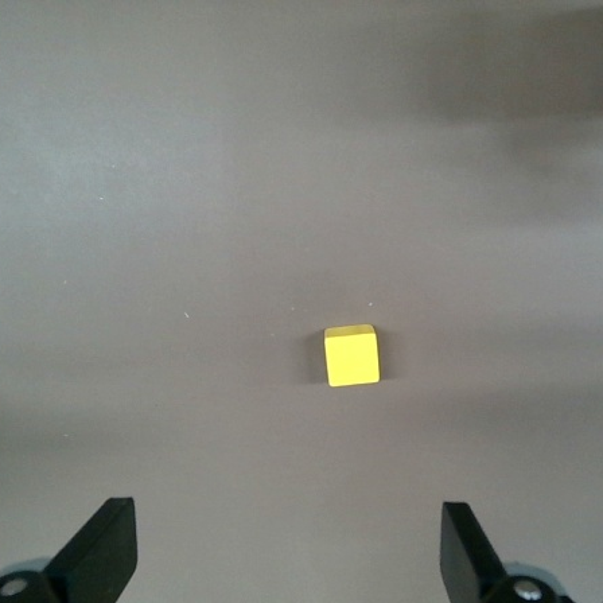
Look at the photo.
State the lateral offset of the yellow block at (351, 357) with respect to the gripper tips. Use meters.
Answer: Right: 0.037m.
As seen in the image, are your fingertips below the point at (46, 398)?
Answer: Yes.
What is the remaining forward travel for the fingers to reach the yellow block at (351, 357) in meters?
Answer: 0.340m.
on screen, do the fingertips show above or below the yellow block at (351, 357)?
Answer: Below.
